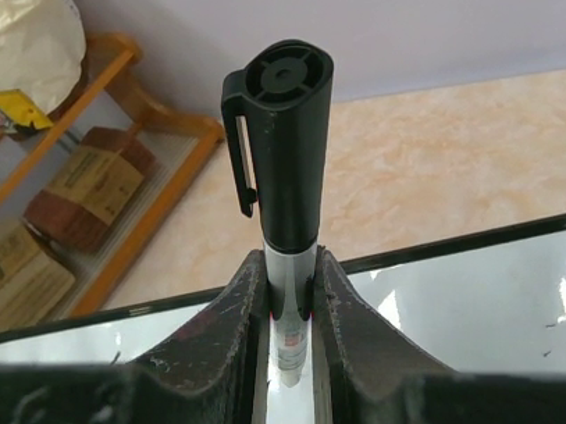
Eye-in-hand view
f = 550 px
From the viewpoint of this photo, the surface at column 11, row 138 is sixty-two centimetres away.
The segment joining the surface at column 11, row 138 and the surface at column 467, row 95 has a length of fifty centimetres.
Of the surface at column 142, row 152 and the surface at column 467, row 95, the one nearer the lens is the surface at column 467, row 95.
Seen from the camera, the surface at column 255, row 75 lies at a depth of eight centimetres.
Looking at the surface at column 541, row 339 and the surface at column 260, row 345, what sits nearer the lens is the surface at column 260, row 345.
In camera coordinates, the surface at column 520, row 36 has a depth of fifty-one centimetres.
